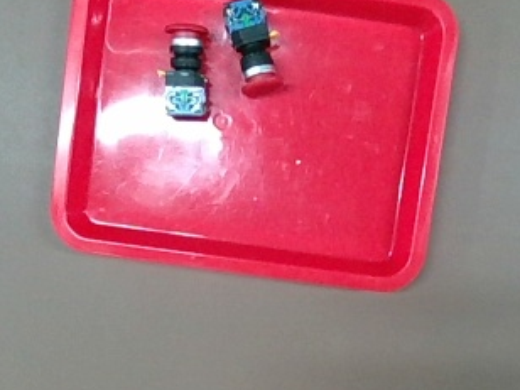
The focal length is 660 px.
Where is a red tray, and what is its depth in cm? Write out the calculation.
Pixel: (308, 179)
Edge pixels: (64, 93), (442, 147)
Apparent size = sqrt((442 - 64)^2 + (147 - 93)^2) = 382 px
True size ≈ 33.2 cm
Depth = focal length * true size / apparent size = 660 * 33.2 / 382 = 57.4 cm
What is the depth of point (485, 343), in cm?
62.3
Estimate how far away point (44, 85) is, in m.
0.586
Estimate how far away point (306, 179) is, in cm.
60.2
